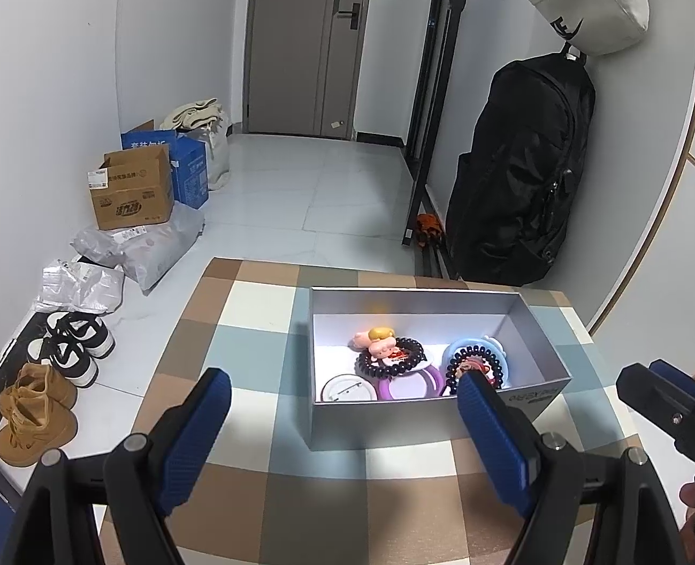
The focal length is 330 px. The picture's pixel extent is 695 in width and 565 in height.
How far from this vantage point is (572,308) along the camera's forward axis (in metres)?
0.355

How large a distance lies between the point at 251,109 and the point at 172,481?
2655 millimetres

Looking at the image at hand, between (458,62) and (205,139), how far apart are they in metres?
1.093

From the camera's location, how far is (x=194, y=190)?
3.963 feet

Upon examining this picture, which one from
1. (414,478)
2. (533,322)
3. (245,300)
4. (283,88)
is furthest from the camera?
(283,88)

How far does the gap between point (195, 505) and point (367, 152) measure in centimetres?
230.8

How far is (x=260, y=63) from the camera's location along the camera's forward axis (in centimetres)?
198.7

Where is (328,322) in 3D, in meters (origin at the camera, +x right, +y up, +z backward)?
(-0.015, -0.031, -0.257)

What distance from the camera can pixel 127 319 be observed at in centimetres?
78.0

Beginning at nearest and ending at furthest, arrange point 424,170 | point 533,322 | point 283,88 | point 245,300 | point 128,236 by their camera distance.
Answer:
point 533,322 → point 245,300 → point 128,236 → point 424,170 → point 283,88

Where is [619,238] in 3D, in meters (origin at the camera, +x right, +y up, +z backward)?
(0.407, 0.069, -0.365)

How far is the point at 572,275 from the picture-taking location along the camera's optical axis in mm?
482

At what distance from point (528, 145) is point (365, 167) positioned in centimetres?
159.3

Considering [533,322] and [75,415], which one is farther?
[75,415]

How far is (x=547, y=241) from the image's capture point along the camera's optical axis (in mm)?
482

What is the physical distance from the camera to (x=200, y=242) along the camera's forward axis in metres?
1.111

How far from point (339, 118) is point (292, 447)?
2.468 metres

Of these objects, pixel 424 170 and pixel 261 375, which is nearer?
pixel 261 375

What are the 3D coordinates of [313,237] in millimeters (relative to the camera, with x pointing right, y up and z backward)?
(-127, 168, -1220)

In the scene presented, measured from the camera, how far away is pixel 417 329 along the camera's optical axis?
273 mm

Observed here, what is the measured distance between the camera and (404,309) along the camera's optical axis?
0.259 metres

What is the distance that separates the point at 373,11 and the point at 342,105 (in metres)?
0.781

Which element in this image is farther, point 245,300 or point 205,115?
point 205,115
